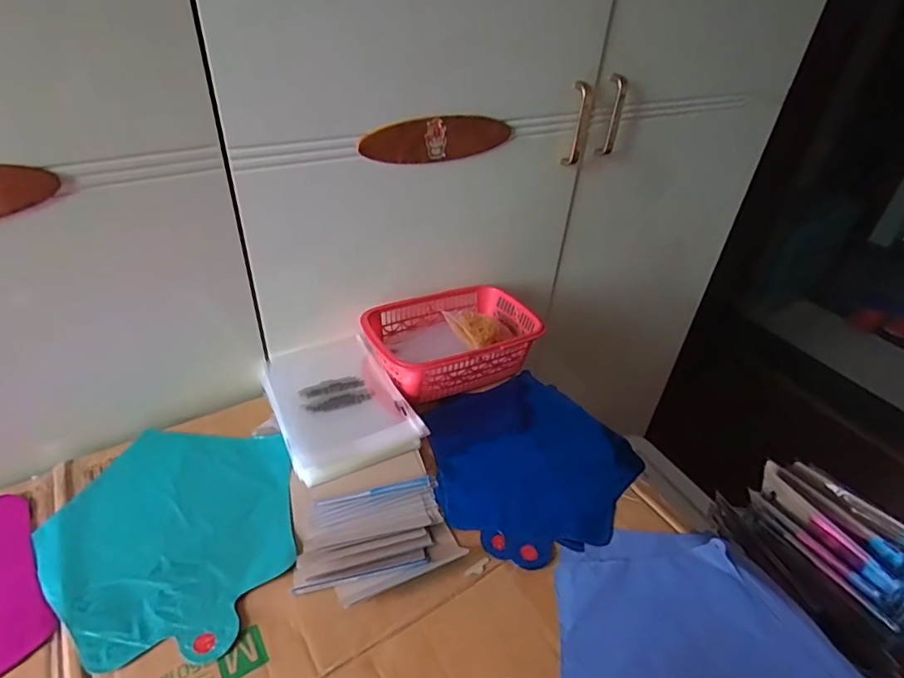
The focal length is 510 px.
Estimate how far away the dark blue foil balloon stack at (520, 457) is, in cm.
57.8
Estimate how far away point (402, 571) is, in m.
0.454
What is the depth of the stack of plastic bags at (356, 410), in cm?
60.0
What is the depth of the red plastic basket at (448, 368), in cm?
68.0
